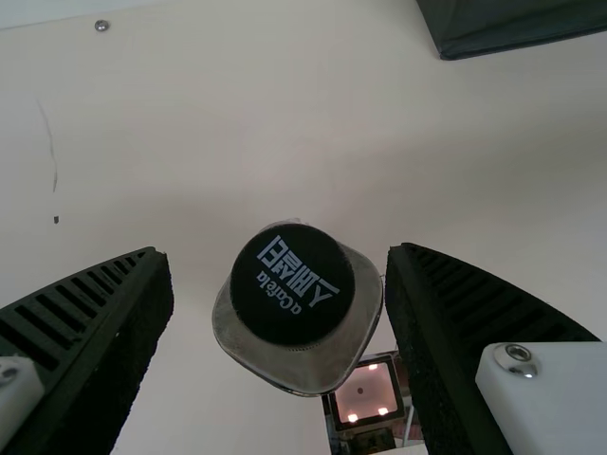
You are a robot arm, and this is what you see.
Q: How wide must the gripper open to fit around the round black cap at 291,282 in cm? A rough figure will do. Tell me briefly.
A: About 4 cm, judging by the image.
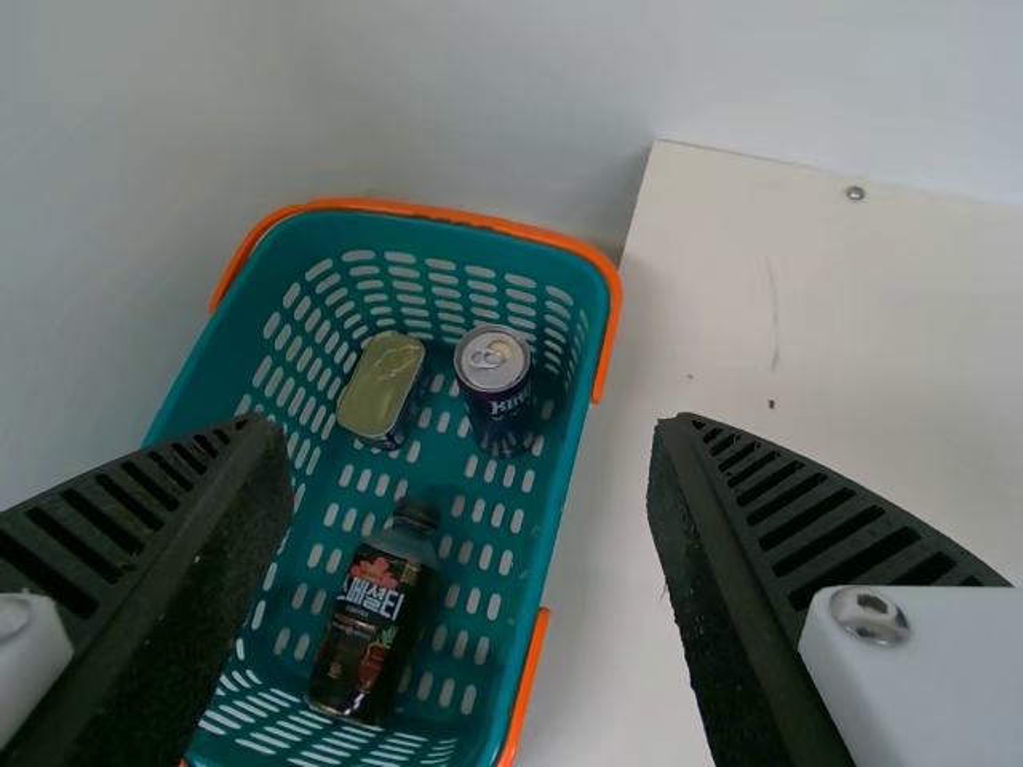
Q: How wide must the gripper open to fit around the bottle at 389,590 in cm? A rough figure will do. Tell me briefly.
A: About 7 cm, judging by the image.
